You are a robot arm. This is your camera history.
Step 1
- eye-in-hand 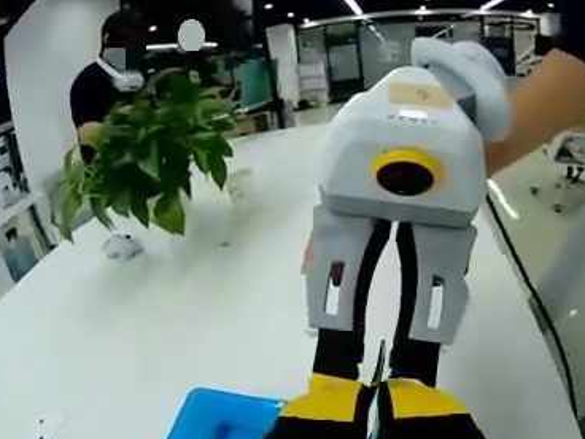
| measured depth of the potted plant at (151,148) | 0.5 meters. |
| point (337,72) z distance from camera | 6.0 meters. |
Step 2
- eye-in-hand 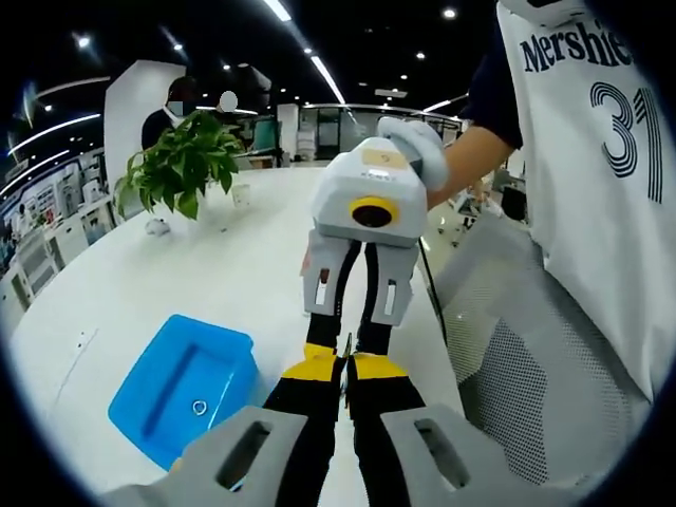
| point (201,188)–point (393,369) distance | 0.6 meters. |
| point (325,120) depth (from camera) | 5.5 meters. |
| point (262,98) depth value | 1.5 meters. |
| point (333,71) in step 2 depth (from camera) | 3.7 meters. |
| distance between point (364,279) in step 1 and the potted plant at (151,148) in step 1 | 0.4 meters. |
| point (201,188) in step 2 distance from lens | 0.5 meters. |
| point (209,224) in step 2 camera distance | 0.6 meters. |
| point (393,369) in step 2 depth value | 0.1 meters. |
